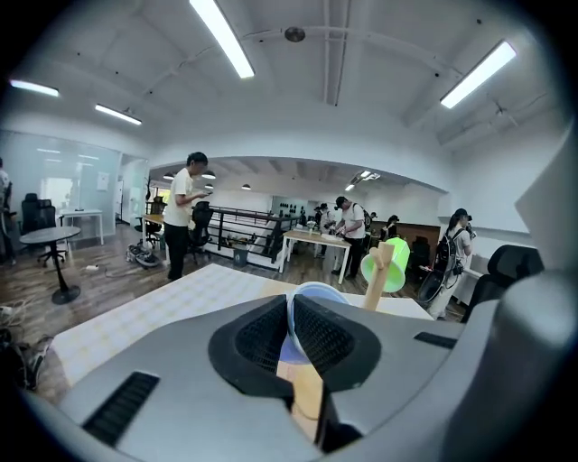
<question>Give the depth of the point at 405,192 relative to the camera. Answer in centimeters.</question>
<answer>Looks like 335.1cm.</answer>
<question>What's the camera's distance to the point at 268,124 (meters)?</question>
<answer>2.483m, roughly.</answer>
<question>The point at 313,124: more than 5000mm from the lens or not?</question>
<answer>no</answer>
